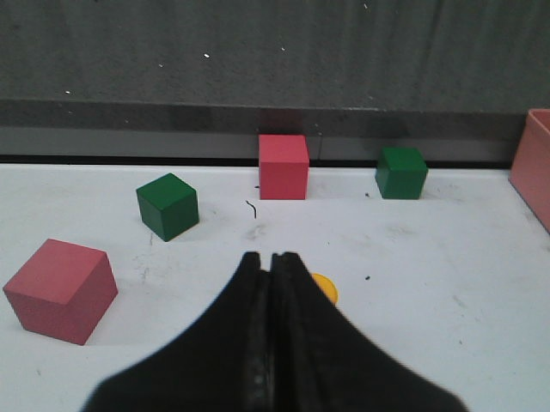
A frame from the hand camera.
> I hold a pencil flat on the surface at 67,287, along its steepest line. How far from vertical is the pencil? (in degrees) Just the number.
89
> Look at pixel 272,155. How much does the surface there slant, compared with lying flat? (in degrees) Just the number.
2
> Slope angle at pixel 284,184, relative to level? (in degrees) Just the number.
89
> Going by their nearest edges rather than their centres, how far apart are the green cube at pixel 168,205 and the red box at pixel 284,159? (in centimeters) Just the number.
8.3
